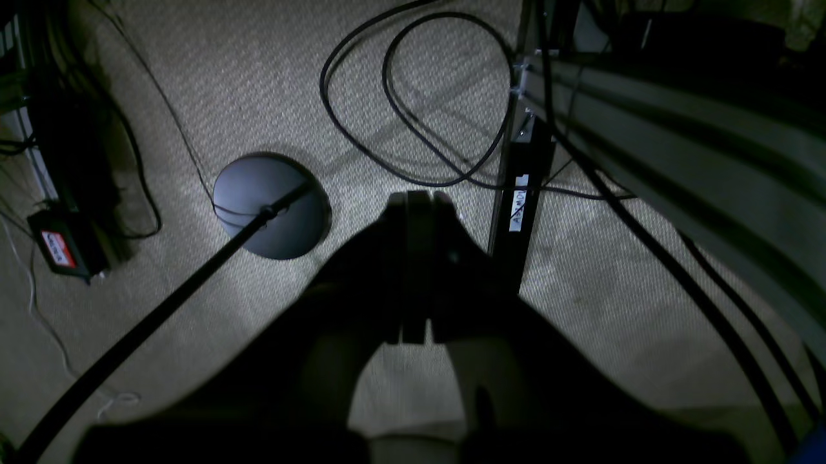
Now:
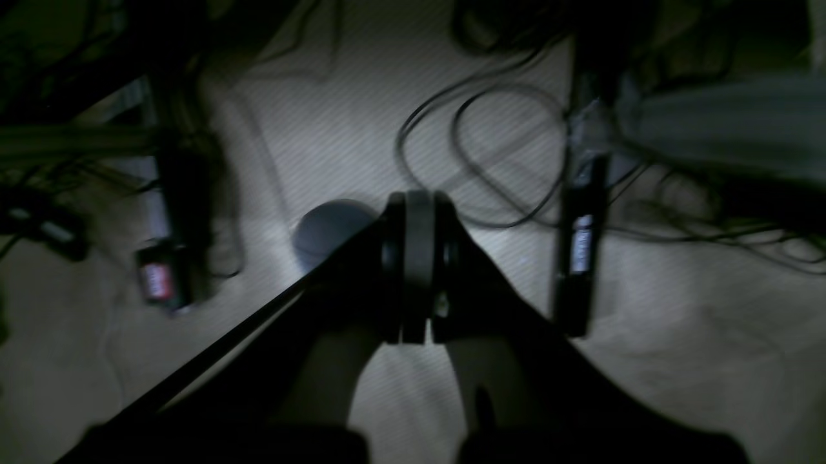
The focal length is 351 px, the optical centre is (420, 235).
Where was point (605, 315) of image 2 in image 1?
[539, 266]
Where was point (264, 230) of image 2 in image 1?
[177, 186]
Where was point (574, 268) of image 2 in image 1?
[511, 227]
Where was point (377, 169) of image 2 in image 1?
[300, 116]
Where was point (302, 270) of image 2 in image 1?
[227, 231]
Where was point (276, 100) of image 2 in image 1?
[162, 26]
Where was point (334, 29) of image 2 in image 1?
out of view
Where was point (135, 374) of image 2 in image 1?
[65, 332]
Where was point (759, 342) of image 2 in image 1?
[673, 287]
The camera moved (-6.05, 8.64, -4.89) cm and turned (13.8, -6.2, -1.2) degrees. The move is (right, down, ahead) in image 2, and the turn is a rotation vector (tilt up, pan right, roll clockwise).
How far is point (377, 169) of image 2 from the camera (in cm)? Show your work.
Match in image 1: (300, 116)
Lens distortion: small
Corrected for the turn = (300, 116) rotated by (-13.8, 6.2, 1.2) degrees = (347, 205)
Shift in y = 205 - 169 = 36 px
Pixels from centre = 205 - 235 = -30 px
Depth = (focal length * move down - pixels from centre * move ahead) / shift = (351 * 8.64 - (-30) * (-4.89)) / 36 = (3032.64 - 146.7) / 36 = 2885.94 / 36 = 80.2 cm
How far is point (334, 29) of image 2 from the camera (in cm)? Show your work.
Match in image 1: out of view, so can't triangulate
Depth by eye: about 74.7 cm
